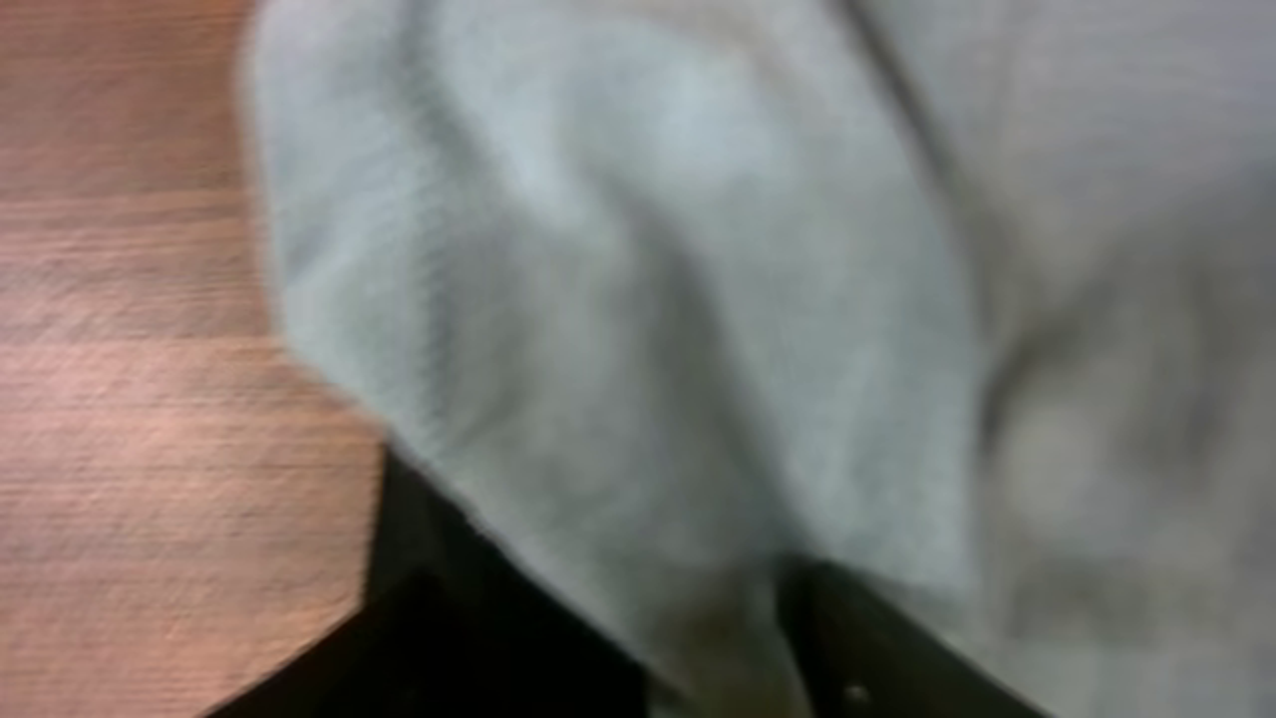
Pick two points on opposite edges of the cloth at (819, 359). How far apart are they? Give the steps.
Real span ≈ 16.8 cm
Opposite edges: (304, 359), (1261, 359)
Apparent span = 1261 - 304 = 957 px
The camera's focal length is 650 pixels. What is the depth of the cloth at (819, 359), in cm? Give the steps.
Distance = focal length · real span / apparent span = 650 · 16.8 / 957 = 11.4 cm
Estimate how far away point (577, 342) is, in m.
0.111
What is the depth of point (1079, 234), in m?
0.114
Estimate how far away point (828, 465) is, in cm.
11.0
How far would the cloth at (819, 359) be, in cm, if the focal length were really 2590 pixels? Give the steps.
Distance = focal length · real span / apparent span = 2590 · 16.8 / 957 = 45.5 cm
